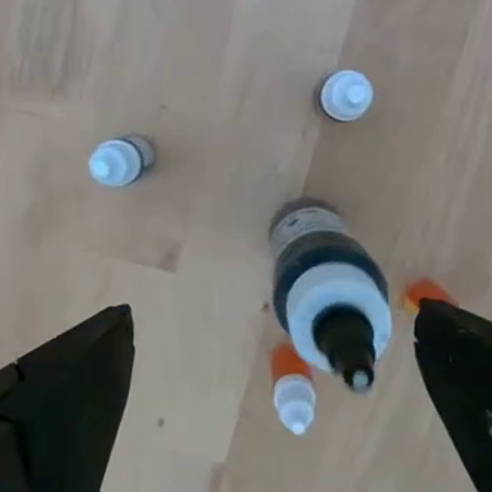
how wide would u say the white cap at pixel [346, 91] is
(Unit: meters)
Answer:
0.019 m
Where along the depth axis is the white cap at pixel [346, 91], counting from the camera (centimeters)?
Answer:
16.1 cm
